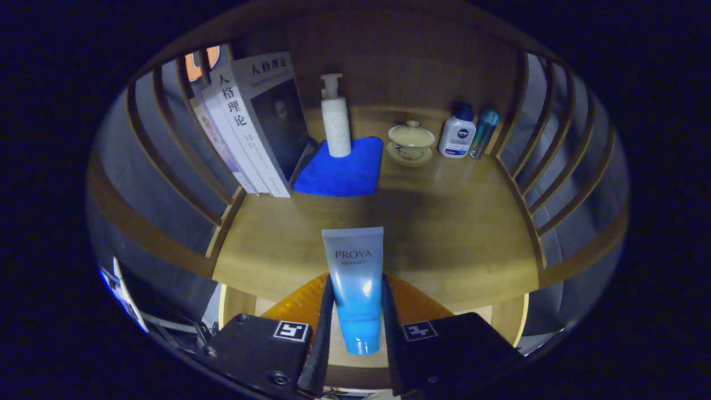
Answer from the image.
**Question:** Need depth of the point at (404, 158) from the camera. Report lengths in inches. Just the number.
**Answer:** 12.6

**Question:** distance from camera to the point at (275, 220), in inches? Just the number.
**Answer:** 10.6

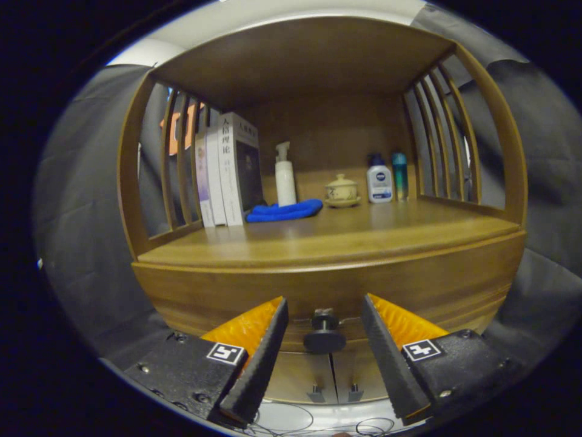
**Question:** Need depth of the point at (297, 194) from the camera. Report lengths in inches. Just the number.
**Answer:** 20.3

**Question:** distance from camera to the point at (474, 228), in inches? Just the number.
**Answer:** 6.0

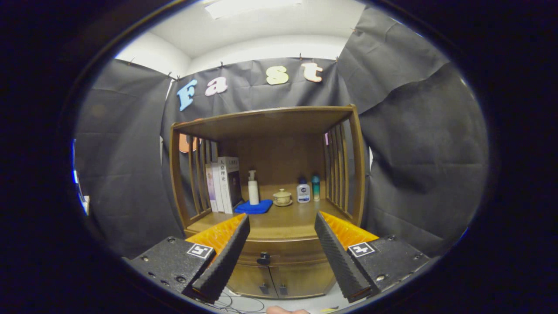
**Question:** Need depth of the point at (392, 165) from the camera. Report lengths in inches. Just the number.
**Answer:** 26.2

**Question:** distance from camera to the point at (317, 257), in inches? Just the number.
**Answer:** 12.2

